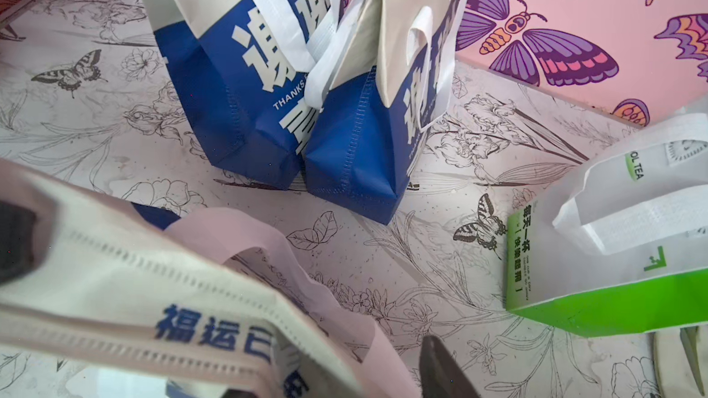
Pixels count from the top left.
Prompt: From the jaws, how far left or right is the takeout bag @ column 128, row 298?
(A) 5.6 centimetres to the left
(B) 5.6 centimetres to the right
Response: A

